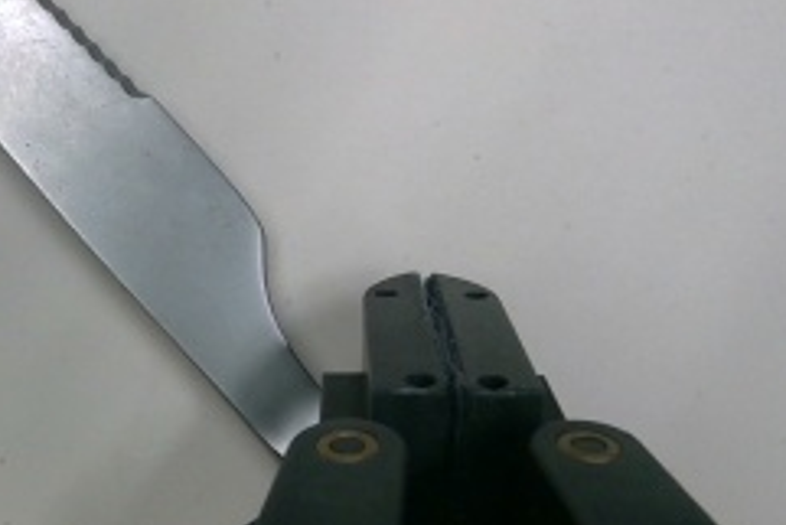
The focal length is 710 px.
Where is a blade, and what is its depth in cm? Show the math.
Location: (92, 167)
Opposite edges: (66, 216), (173, 121)
Apparent size = sqrt((173 - 66)^2 + (216 - 121)^2) = 143 px
True size ≈ 2.1 cm
Depth = focal length * true size / apparent size = 710 * 2.1 / 143 = 10.4 cm
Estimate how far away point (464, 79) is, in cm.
11.5
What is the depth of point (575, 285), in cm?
11.9
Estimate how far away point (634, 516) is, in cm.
6.4
